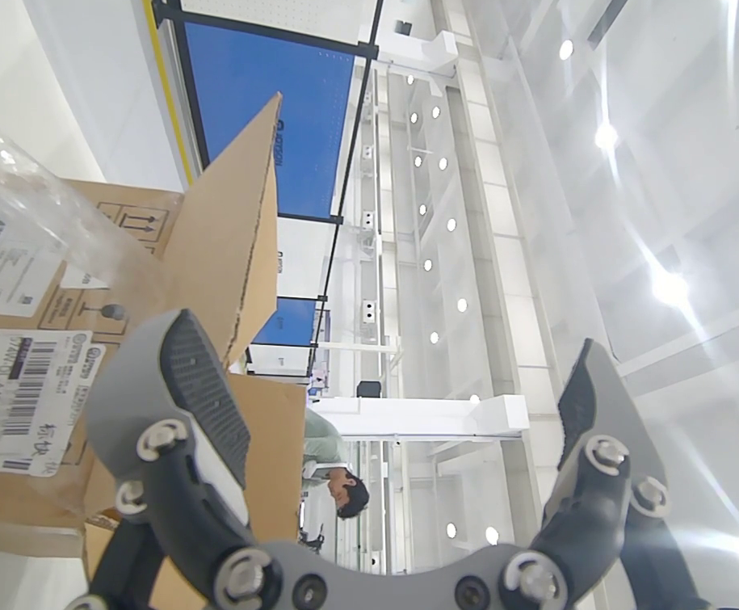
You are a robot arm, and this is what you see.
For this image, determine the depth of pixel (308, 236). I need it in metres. approximately 3.57 m
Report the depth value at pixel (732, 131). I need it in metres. approximately 3.40 m
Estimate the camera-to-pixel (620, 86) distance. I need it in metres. approximately 4.80 m
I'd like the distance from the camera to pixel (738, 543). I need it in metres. approximately 3.05 m
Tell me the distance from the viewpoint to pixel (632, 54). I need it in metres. approximately 4.61 m
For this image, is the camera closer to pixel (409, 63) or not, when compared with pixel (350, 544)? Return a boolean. false
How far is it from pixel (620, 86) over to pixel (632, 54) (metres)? approximately 0.38 m
